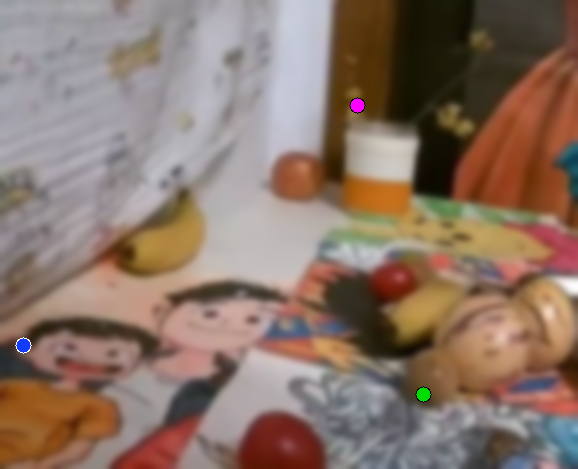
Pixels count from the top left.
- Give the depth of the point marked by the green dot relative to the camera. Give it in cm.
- Roughly 28.8 centimeters.
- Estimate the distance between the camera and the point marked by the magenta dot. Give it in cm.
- Roughly 78.4 centimeters.
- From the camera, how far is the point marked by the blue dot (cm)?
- Roughly 30.7 centimeters.
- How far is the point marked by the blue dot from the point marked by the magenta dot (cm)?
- Roughly 57.3 centimeters.
